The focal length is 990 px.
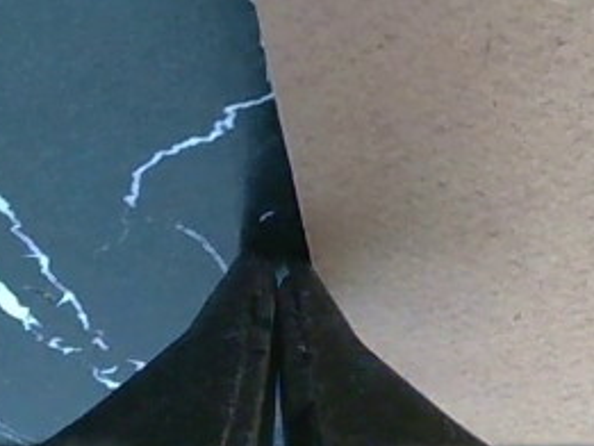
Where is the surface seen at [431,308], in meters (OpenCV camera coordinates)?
(0.020, 0.013, 0.150)

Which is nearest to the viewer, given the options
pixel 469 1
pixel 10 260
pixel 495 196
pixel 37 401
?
pixel 469 1

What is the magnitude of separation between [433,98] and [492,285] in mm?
38

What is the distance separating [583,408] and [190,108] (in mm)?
89

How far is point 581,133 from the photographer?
0.119 metres

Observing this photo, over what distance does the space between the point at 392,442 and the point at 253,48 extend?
0.174ft

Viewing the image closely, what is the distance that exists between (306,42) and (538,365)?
0.074 m

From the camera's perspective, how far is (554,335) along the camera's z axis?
0.153 metres

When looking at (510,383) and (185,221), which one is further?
(510,383)

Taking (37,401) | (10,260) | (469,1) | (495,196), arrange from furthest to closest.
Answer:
(37,401) → (10,260) → (495,196) → (469,1)

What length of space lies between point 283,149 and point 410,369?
0.173 ft

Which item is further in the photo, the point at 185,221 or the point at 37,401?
the point at 37,401

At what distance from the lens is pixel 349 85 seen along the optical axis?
0.117 m

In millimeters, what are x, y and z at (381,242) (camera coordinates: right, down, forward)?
(12, 3, 139)

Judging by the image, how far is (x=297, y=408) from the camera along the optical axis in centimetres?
8.9

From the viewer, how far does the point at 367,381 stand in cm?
9.5

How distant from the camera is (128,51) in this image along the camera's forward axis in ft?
0.386

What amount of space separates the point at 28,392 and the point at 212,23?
0.333 feet

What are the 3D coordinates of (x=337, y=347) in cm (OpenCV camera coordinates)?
(0.4, 1.3, 10.5)

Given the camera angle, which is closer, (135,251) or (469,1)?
(469,1)

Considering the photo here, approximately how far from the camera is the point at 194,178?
0.135 m

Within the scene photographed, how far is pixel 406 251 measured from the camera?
0.460 ft

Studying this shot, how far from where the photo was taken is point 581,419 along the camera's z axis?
0.171 m
